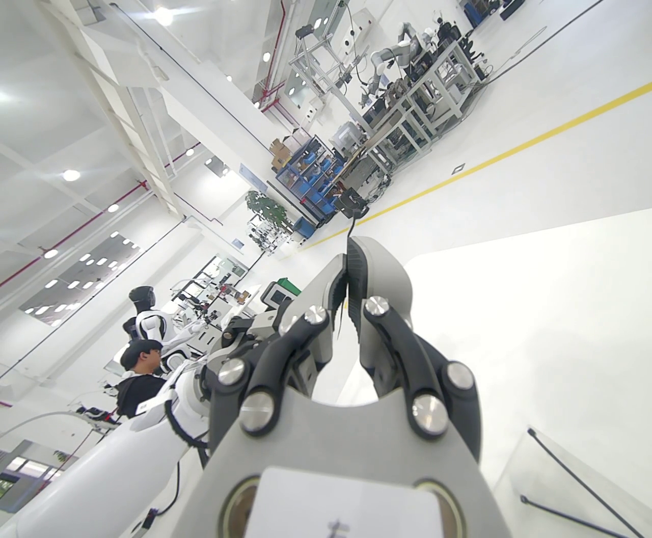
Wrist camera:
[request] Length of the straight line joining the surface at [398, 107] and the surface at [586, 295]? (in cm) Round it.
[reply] 394
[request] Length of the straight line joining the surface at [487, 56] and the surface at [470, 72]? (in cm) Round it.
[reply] 127
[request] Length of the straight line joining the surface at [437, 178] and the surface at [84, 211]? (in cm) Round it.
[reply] 743
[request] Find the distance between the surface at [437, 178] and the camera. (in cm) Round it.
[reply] 253
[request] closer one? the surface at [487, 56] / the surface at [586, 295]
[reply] surface at [586, 295]
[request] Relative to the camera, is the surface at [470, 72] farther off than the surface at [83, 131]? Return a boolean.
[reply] false
